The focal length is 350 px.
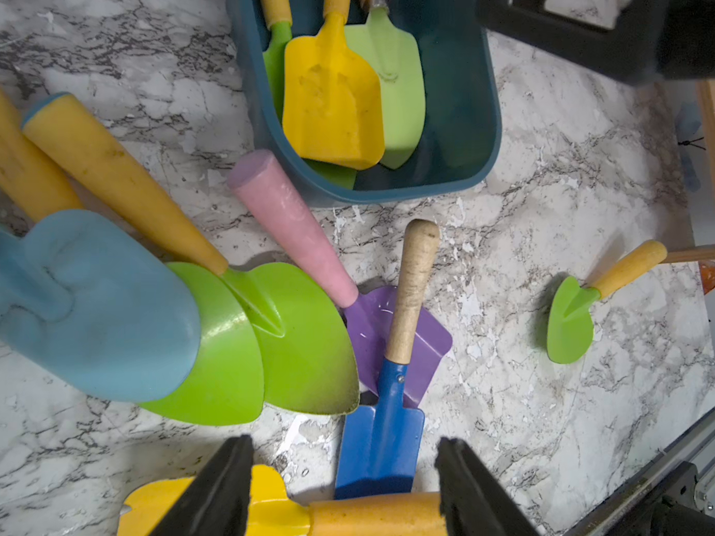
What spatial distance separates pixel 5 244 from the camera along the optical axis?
0.451 ft

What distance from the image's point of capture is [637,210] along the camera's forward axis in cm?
46.2

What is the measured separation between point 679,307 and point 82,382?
66.6 cm

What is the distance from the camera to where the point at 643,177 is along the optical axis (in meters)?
0.48

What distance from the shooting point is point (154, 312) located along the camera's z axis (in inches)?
6.12

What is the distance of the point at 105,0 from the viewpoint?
0.18 m

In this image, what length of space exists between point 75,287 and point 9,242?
3.1cm

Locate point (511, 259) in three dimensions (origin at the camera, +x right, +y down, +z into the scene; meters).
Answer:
(0.144, -0.008, 0.335)

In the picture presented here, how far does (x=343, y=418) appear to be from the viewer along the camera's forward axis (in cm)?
23.7

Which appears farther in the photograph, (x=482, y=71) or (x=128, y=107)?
(x=482, y=71)

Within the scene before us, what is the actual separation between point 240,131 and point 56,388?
0.531 feet

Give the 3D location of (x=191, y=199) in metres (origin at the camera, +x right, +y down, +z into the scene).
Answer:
(-0.097, -0.038, 0.199)

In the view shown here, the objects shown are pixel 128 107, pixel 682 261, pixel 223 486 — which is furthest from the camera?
pixel 682 261

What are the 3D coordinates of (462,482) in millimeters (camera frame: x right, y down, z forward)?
(23, 43, 78)

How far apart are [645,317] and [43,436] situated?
58.8cm

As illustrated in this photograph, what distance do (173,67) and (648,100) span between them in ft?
2.01

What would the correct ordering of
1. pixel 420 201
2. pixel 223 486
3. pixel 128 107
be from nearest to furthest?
1. pixel 223 486
2. pixel 128 107
3. pixel 420 201

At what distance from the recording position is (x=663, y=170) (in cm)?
50.9

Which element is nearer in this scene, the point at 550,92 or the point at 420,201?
the point at 420,201

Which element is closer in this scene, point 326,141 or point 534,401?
point 326,141

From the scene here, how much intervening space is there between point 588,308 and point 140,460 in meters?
0.41

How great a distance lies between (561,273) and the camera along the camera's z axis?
0.37 metres

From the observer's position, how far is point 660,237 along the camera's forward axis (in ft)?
1.61
